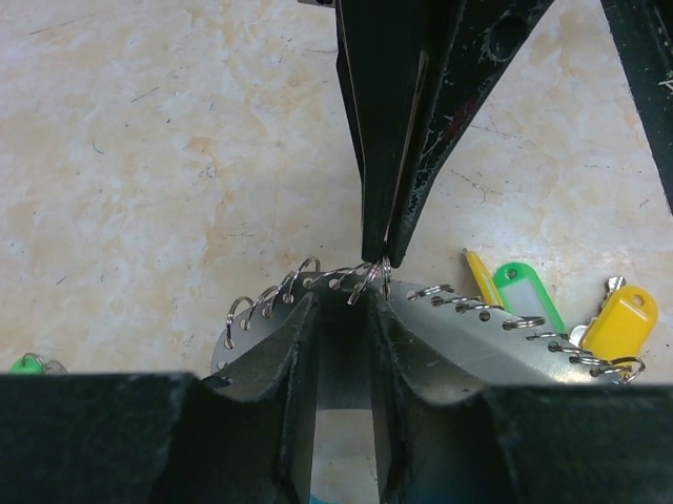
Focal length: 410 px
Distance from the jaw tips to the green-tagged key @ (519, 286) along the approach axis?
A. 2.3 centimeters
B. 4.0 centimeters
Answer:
B. 4.0 centimeters
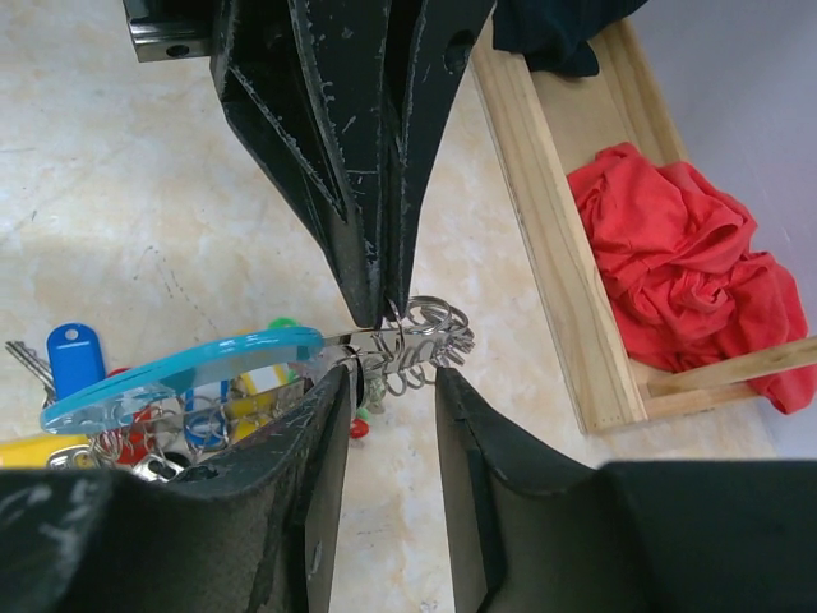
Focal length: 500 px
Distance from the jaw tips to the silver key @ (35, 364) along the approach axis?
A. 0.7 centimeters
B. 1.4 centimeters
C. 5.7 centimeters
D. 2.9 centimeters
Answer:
C. 5.7 centimeters
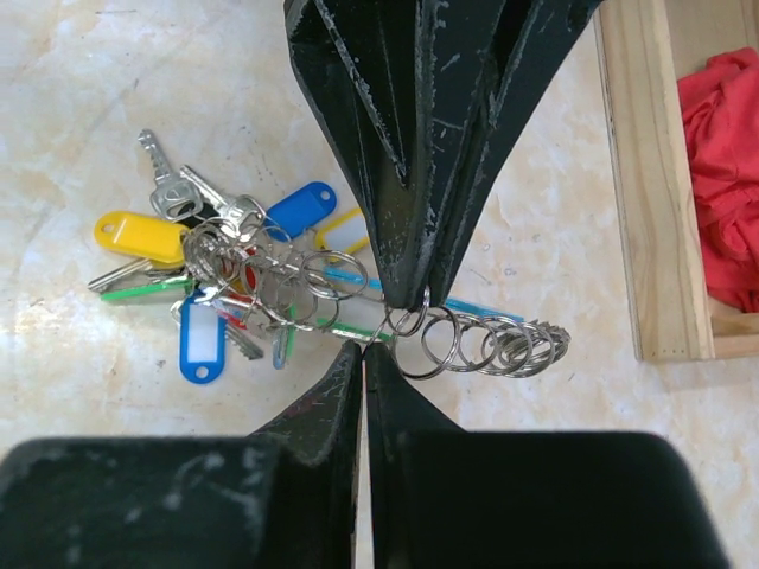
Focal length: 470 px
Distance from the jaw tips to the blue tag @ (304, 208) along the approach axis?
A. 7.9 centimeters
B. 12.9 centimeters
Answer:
B. 12.9 centimeters
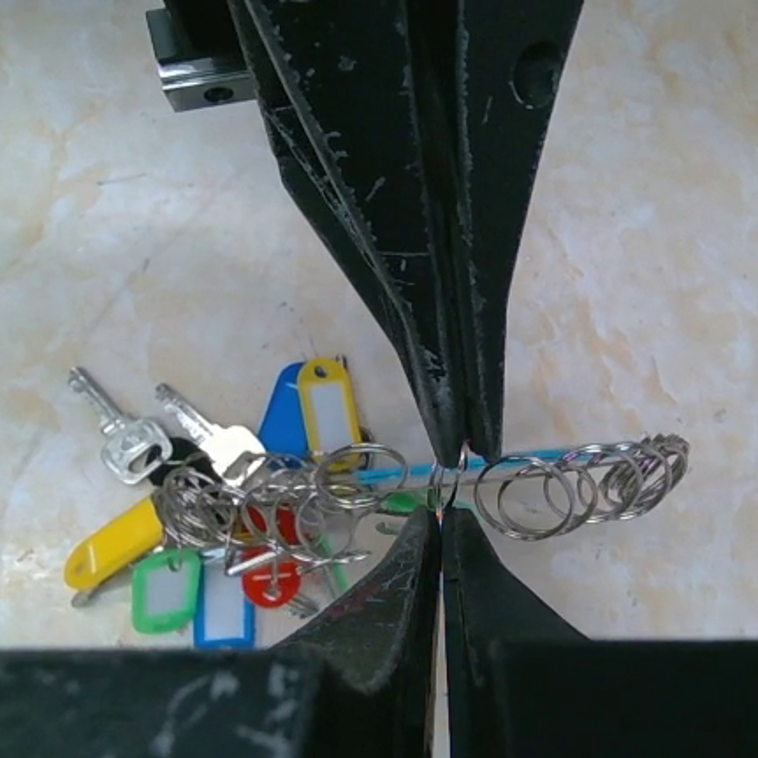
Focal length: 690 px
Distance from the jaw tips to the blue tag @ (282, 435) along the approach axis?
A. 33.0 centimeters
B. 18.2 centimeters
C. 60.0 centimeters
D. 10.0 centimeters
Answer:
D. 10.0 centimeters
